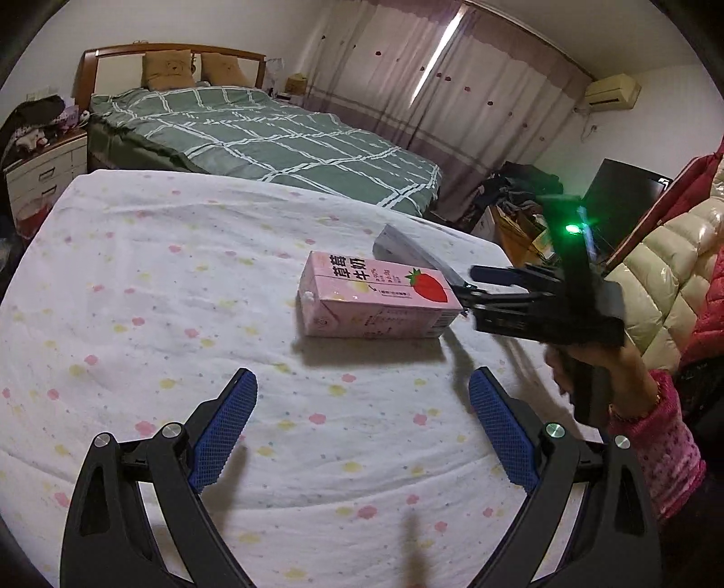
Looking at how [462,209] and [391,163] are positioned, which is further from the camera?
[462,209]

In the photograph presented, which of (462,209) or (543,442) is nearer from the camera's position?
(543,442)

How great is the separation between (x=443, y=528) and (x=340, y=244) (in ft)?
0.846

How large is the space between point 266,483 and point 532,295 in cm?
21.1

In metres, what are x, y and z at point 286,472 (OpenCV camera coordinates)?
(-0.037, 0.088, 0.117)

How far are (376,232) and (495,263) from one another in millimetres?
208

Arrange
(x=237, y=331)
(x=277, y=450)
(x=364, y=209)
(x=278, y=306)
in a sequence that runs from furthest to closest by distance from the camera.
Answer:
(x=364, y=209) > (x=278, y=306) > (x=237, y=331) > (x=277, y=450)

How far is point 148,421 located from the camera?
102mm

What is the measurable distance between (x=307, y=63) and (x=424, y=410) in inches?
141.50

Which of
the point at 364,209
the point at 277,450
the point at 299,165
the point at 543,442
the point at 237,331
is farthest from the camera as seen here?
the point at 299,165

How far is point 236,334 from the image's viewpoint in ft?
0.537

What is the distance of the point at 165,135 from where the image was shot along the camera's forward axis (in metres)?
0.766

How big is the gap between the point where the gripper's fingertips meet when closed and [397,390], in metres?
0.064

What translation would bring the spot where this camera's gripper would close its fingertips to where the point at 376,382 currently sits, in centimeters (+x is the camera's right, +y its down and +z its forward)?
(1.2, 2.2, 5.0)

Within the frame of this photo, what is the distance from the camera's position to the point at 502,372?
23.8 centimetres

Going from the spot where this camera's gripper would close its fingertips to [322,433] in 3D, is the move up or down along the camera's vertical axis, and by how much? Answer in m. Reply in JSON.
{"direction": "down", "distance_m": 0.040}

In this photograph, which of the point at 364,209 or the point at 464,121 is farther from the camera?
the point at 464,121

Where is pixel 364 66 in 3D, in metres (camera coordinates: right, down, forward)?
(0.056, -2.489, 2.223)

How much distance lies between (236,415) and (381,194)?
91.0 cm

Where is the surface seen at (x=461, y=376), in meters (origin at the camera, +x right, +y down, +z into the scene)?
(0.085, 0.065, 0.215)

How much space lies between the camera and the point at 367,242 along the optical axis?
295 mm

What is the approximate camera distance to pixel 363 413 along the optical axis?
16.0cm

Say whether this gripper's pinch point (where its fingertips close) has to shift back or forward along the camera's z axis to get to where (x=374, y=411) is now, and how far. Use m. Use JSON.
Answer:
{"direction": "forward", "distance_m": 0.033}

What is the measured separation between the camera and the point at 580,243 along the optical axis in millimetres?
136

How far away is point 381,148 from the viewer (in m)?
1.661

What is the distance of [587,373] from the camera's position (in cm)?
17.3

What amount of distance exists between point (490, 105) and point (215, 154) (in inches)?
104.93
